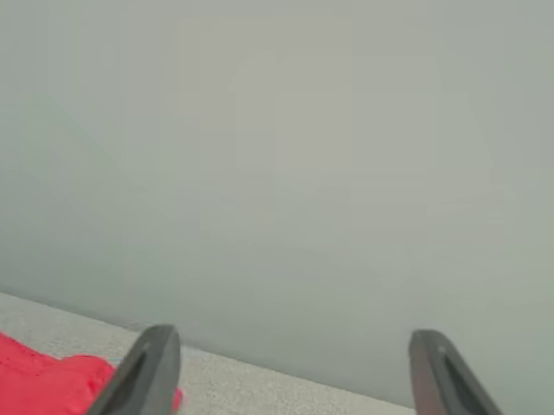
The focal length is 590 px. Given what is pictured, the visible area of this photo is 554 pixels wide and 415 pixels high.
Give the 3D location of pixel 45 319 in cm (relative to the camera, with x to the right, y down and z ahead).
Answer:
(-18.3, 8.8, 44.8)

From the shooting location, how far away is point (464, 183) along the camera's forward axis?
1.729ft

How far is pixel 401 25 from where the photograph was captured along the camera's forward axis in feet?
1.583

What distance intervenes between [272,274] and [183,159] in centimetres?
15.3

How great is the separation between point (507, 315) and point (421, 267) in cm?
10.1

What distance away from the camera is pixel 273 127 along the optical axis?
1.802 ft

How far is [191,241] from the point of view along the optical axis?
2.081 feet

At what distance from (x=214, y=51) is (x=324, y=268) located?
0.778 ft

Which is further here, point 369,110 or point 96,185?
point 96,185

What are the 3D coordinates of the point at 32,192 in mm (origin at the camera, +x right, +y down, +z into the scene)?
(-276, -16, 660)

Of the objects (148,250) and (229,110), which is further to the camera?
(148,250)

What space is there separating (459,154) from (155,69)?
283 mm

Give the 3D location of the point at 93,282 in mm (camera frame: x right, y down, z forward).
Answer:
(-225, 92, 701)

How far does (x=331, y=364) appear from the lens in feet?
2.180

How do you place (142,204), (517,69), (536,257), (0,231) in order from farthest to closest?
1. (0,231)
2. (142,204)
3. (536,257)
4. (517,69)

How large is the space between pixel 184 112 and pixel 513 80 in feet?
0.943

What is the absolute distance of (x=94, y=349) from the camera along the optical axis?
423 millimetres

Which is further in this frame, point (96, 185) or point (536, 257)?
point (96, 185)

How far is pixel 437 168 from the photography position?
1.729 ft

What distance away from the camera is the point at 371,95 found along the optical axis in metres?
0.512

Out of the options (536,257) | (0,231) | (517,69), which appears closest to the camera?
(517,69)

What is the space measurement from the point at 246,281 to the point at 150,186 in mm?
145

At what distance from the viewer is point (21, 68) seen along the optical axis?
0.588 metres
